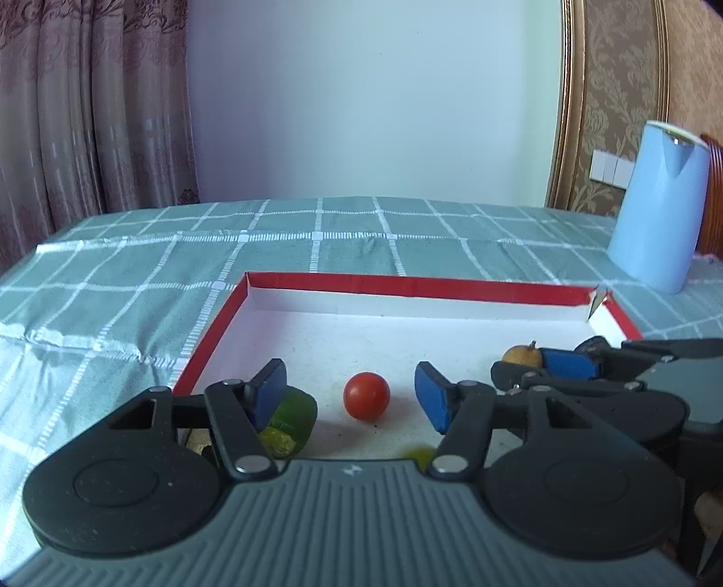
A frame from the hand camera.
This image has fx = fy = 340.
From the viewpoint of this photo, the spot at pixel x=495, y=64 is 76 centimeters away.
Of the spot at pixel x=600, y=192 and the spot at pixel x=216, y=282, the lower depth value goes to the spot at pixel x=216, y=282.
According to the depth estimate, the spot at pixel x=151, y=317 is 26 centimeters from the camera.
